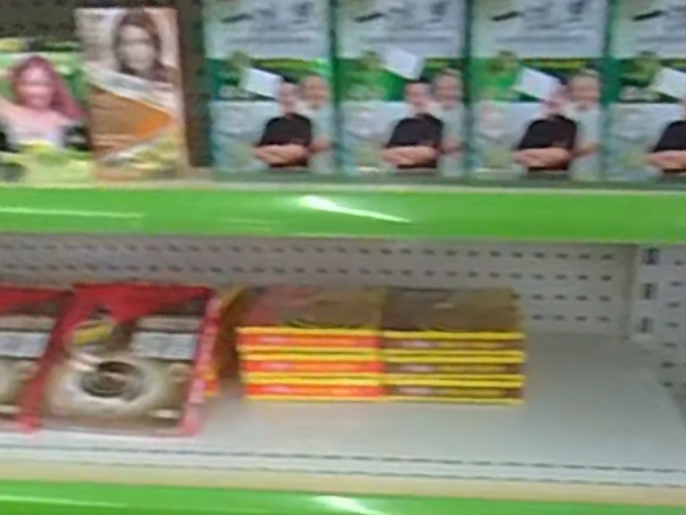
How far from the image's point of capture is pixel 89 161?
0.634 m

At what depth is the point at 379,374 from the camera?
83.9cm

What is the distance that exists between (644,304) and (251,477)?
565mm

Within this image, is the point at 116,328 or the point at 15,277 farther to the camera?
the point at 15,277

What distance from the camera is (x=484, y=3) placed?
56.1 centimetres

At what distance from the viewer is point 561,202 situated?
1.979ft

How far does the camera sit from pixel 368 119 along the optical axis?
59.8 centimetres

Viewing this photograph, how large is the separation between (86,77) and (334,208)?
20.8cm

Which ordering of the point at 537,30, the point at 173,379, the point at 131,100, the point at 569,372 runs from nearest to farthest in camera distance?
the point at 537,30, the point at 131,100, the point at 173,379, the point at 569,372

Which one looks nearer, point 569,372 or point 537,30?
point 537,30

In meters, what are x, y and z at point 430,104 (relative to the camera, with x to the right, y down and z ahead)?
(0.063, -0.110, 0.590)

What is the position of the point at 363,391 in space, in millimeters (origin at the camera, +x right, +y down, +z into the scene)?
(21, 137, 851)

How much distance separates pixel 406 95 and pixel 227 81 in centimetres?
13.1

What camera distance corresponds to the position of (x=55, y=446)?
74.2 centimetres

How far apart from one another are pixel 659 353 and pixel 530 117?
1.955 feet

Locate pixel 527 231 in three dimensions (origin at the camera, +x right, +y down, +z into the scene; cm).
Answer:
(14.4, -2.1, 63.9)

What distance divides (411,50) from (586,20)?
4.77 inches

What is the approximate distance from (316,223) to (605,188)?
0.230 meters

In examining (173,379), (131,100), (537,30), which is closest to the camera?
(537,30)

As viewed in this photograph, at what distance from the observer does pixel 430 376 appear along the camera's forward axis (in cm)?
83.0

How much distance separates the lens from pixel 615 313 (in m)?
1.019

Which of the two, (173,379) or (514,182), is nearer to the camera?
(514,182)

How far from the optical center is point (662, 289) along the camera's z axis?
3.439 ft
